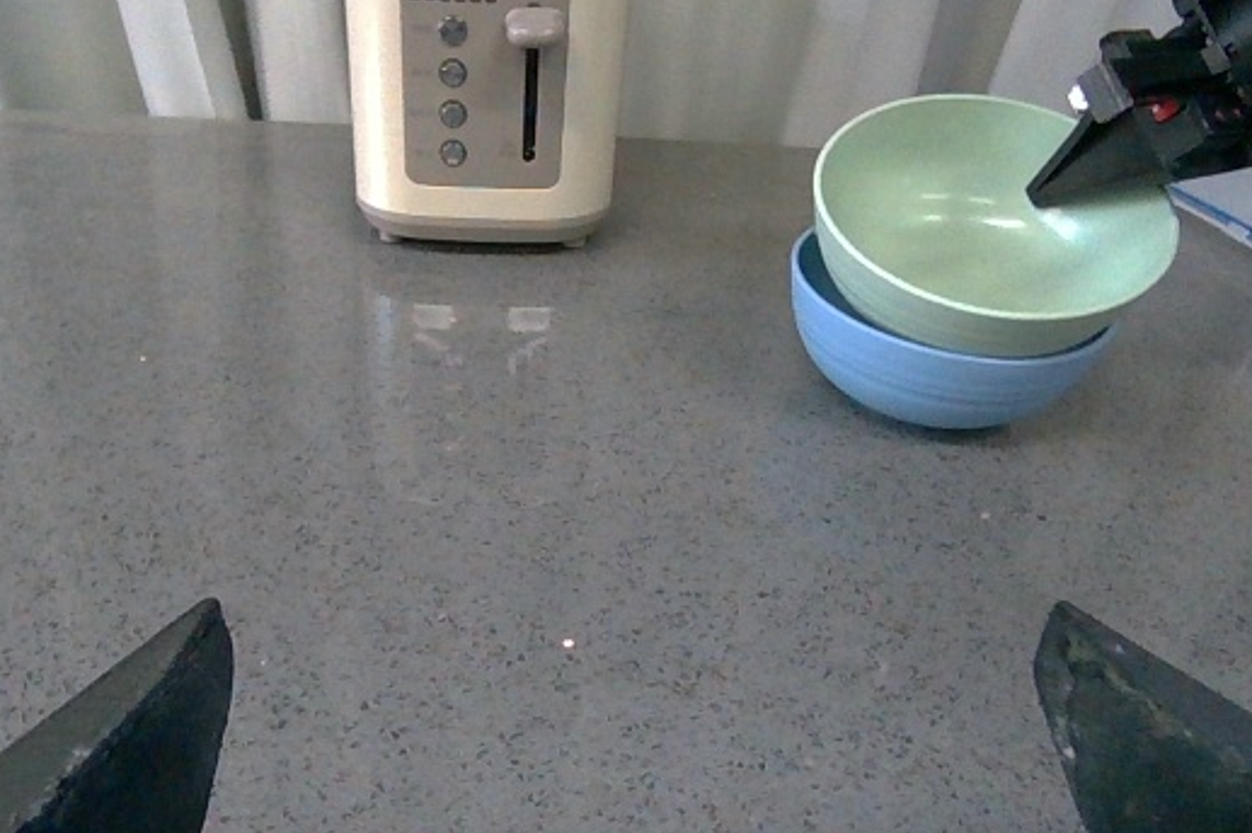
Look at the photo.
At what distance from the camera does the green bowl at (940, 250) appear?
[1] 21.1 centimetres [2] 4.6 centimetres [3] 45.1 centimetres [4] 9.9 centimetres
3
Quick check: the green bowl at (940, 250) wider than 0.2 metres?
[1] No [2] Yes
1
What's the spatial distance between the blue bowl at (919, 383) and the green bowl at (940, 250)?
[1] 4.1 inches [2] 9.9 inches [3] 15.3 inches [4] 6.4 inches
1
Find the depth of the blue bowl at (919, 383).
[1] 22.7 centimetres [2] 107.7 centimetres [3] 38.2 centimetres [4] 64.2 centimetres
3
